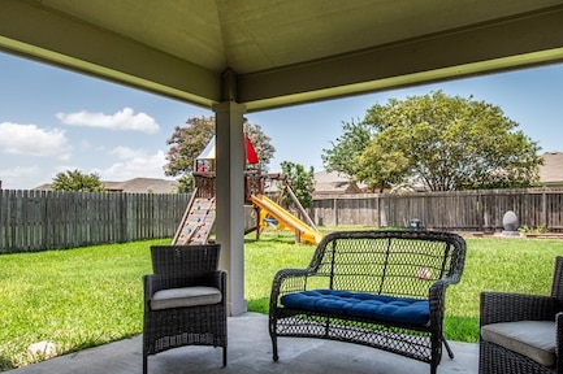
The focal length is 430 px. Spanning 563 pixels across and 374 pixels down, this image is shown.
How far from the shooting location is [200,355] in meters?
3.39

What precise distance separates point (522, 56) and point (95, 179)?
34.3ft

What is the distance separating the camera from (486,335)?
2.04m

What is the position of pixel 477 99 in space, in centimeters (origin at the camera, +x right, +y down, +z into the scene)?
(563, -252, 1181)

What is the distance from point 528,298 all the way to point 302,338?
6.05ft

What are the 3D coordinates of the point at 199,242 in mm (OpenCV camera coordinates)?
(-1465, 1018, 8025)

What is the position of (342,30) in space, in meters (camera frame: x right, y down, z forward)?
(0.51, -1.29, 3.55)

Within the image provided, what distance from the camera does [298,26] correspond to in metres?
3.69

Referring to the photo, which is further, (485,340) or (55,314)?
(55,314)

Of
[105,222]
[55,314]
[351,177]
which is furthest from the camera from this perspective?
[351,177]

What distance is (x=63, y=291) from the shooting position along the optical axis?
547 cm

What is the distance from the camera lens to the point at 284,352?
10.8 feet

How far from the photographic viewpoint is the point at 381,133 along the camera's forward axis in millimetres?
12849

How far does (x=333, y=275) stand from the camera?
3.73 metres

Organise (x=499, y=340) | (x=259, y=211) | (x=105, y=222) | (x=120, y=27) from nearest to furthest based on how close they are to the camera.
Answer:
(x=499, y=340), (x=120, y=27), (x=105, y=222), (x=259, y=211)

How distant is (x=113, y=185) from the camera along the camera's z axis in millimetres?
15337

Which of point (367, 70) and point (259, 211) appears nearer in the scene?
point (367, 70)

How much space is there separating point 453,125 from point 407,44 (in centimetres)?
904

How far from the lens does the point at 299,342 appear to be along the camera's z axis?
352 centimetres

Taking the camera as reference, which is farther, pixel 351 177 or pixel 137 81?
pixel 351 177

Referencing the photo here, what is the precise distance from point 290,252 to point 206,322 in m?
5.18

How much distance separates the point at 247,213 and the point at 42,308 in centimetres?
595

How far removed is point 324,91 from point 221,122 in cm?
121
